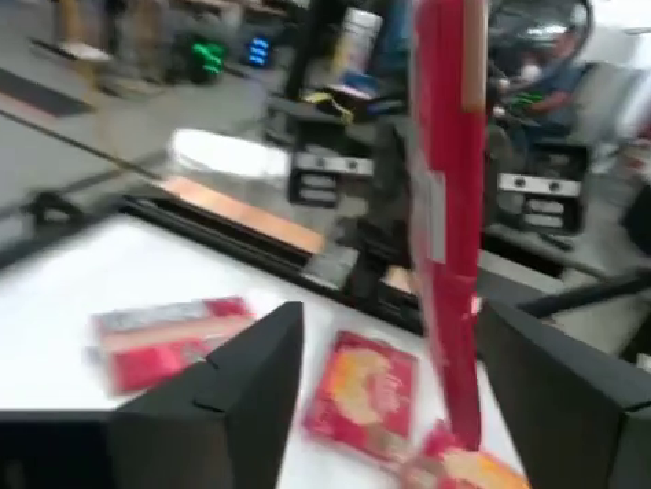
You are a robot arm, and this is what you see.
The popcorn bag seen at (359, 415) measures 9.8 centimetres across.
